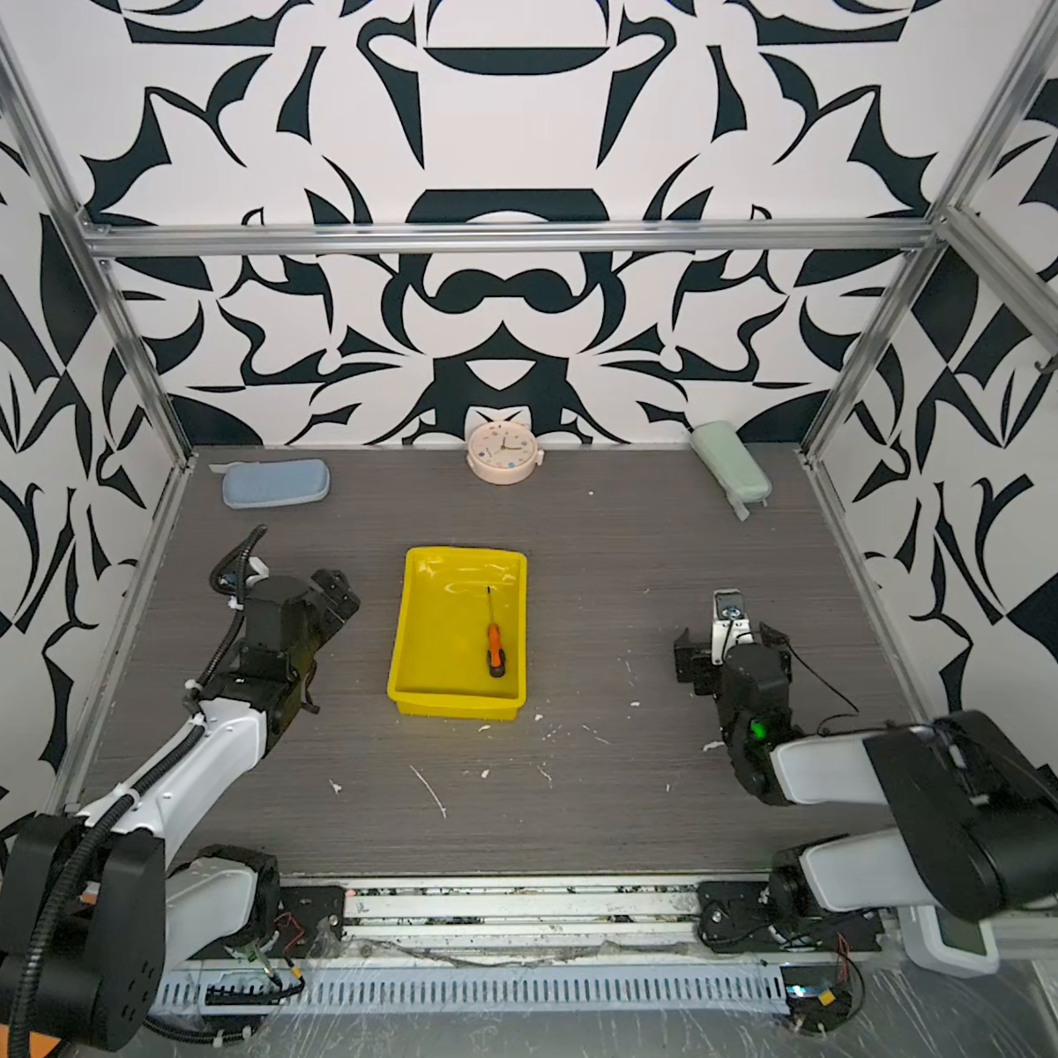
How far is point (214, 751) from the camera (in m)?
0.55
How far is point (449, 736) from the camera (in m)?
0.90
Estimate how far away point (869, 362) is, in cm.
110.6
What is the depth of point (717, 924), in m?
0.74
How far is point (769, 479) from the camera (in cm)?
116.2
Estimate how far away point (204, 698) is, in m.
0.61
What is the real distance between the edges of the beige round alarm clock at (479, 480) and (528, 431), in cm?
13.5
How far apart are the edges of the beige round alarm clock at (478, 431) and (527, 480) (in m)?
0.13
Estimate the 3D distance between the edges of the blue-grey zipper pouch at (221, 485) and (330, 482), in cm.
19.0
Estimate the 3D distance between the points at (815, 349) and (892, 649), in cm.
50.2
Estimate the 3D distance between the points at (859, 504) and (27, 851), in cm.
122.6
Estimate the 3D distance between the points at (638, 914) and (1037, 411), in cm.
75.6
